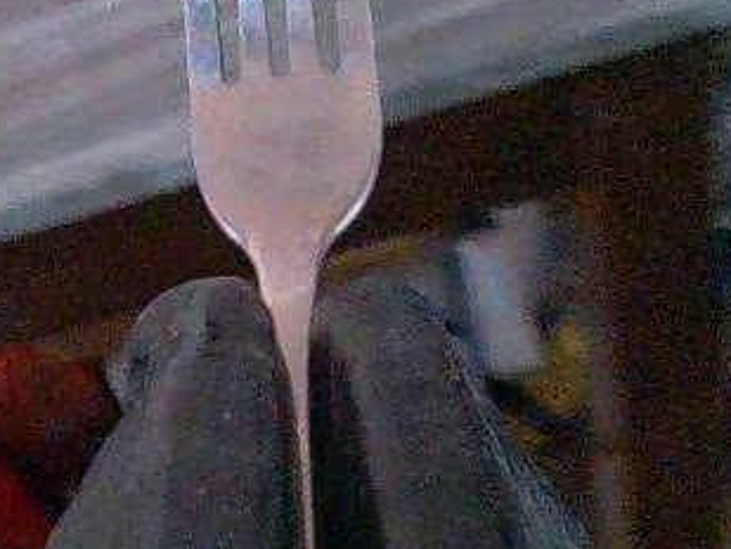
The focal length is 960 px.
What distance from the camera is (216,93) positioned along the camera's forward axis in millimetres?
120

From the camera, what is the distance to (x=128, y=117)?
0.455 meters

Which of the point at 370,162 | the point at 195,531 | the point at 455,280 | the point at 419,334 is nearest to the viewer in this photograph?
the point at 195,531

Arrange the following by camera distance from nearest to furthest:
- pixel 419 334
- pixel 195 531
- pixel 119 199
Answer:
pixel 195 531, pixel 419 334, pixel 119 199

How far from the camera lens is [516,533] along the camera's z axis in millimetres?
64

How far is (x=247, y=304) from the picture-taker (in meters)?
0.090

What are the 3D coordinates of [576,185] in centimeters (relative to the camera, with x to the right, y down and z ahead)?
(9.2, -3.9, 44.7)

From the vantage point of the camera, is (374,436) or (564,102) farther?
(564,102)

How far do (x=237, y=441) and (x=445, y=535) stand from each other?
0.052 ft

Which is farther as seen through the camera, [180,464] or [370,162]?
[370,162]

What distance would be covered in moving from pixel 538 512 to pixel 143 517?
27 millimetres

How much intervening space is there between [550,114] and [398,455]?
1.202 feet

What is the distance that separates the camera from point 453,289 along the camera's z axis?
0.967 m

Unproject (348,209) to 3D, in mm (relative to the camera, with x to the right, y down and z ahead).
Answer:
(-2, -7, 110)

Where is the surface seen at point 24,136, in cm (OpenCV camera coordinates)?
(-17.1, -7.0, 46.8)

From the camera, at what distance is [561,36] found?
42.4 cm

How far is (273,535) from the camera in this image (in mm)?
63

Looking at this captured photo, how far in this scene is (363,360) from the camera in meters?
0.079

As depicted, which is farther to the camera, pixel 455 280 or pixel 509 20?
pixel 455 280

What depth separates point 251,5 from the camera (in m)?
0.126

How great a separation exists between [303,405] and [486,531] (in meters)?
0.030

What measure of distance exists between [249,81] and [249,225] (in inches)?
0.86

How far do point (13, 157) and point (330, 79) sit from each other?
1.214ft
